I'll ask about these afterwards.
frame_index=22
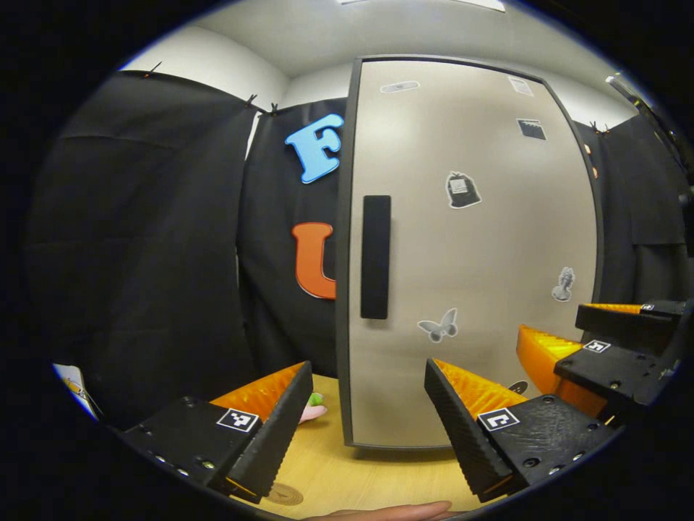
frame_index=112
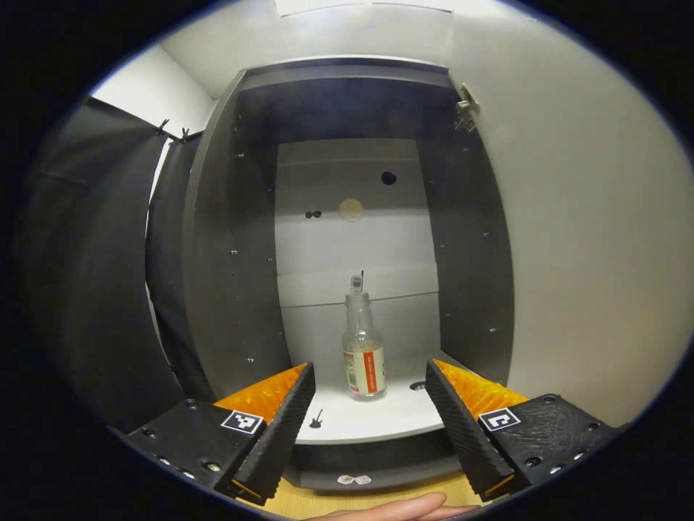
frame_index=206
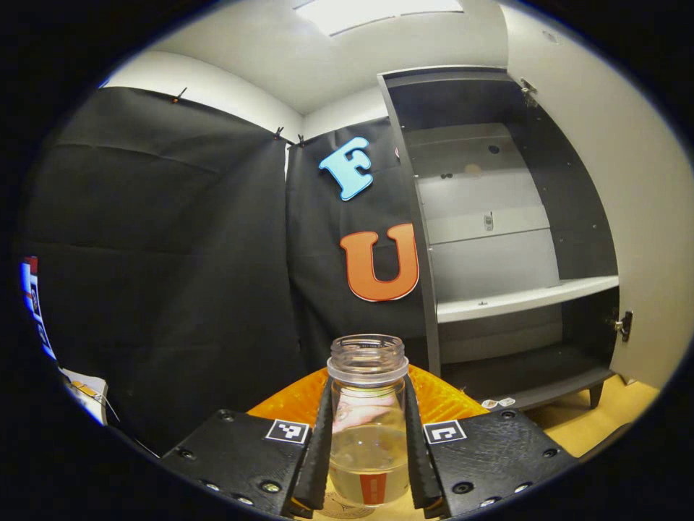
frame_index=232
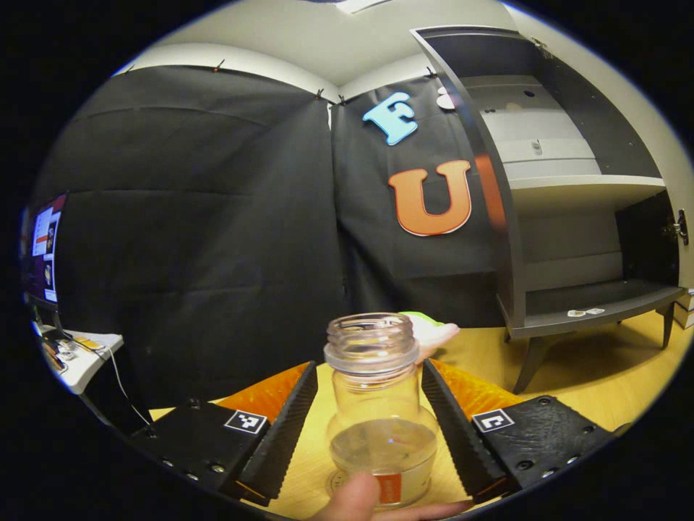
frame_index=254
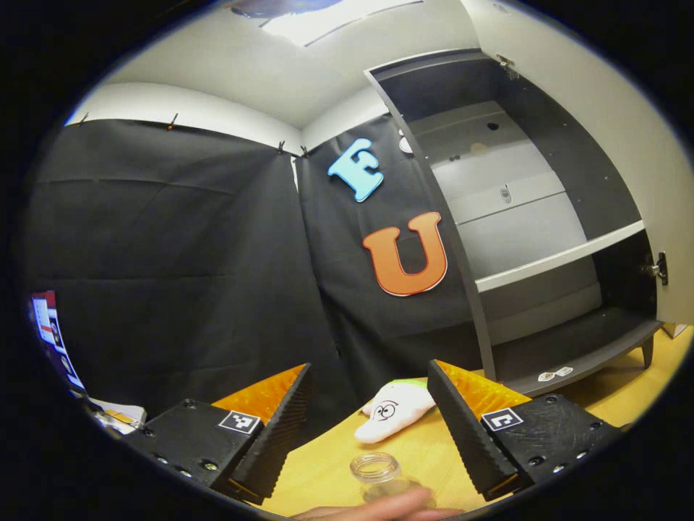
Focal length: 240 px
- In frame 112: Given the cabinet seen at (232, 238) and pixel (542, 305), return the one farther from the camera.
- the cabinet seen at (232, 238)
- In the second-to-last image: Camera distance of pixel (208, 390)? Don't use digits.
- fifty-six centimetres
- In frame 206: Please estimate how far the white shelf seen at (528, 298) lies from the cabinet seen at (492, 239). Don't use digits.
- twenty-nine centimetres
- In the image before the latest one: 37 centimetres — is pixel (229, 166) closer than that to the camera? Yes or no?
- no
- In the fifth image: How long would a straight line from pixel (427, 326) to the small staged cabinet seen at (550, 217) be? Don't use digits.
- fifty-five centimetres
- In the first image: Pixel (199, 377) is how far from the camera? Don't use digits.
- sixty-nine centimetres
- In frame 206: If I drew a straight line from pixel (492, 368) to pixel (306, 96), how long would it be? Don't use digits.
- two hundred sixty centimetres
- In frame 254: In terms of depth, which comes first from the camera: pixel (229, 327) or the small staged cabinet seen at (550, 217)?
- the small staged cabinet seen at (550, 217)
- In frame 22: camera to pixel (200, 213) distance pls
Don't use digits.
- seventy-five centimetres
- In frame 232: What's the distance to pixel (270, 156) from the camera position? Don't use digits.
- eighty-one centimetres
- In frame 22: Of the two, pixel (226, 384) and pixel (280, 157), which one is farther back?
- pixel (280, 157)
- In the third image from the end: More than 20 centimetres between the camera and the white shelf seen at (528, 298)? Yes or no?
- yes
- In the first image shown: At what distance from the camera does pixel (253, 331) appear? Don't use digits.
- ninety-five centimetres
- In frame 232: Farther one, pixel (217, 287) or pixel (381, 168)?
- pixel (381, 168)
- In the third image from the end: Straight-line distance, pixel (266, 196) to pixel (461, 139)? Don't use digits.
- eighty-three centimetres
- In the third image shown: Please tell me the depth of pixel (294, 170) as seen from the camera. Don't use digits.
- one hundred twelve centimetres
